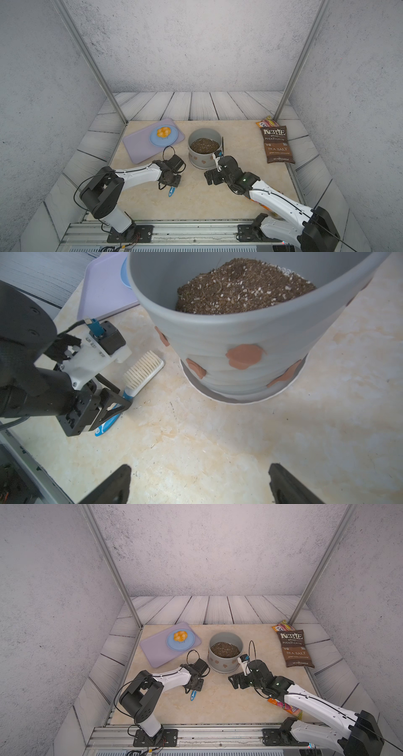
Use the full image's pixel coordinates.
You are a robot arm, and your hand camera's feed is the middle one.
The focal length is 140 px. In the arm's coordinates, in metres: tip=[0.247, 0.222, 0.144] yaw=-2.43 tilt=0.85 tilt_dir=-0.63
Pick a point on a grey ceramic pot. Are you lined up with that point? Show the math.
Grey ceramic pot: pixel (217, 339)
Spot straight below the gripper: (222, 452)
Gap right in the image ≈ 0.020 m, ignoring height (the point only appears left of the landing spot because of the viewpoint)
Gap up in the image ≈ 0.069 m
Image right, in the arm's axes = (cos(yaw), sin(yaw)) = (cos(-2.43), sin(-2.43)) = (-0.757, -0.653)
Image up, in the arm's axes = (-sin(yaw), cos(yaw)) = (0.653, -0.757)
Move = gap right × image right + gap up × image up = 0.020 × (-0.757, -0.653) + 0.069 × (0.653, -0.757) = (0.030, -0.065) m
New position = tip + move = (0.247, 0.222) + (0.030, -0.065) = (0.277, 0.157) m
Distance to move = √(0.030² + (-0.065)²) = 0.072 m
Lined up (within 0.02 m)? 0.072 ≥ 0.02, so no
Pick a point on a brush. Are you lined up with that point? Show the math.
Brush: pixel (144, 370)
Spot straight below the gripper: (222, 452)
Gap right in the image ≈ -0.150 m
Gap up in the image ≈ 0.140 m
Image right, in the arm's axes = (cos(yaw), sin(yaw)) = (cos(-2.43), sin(-2.43)) = (-0.757, -0.653)
Image up, in the arm's axes = (-sin(yaw), cos(yaw)) = (0.653, -0.757)
Move = gap right × image right + gap up × image up = -0.150 × (-0.757, -0.653) + 0.140 × (0.653, -0.757) = (0.205, -0.008) m
New position = tip + move = (0.247, 0.222) + (0.205, -0.008) = (0.452, 0.214) m
Distance to move = √(0.205² + (-0.008)²) = 0.205 m
Lined up (within 0.02 m)? 0.205 ≥ 0.02, so no
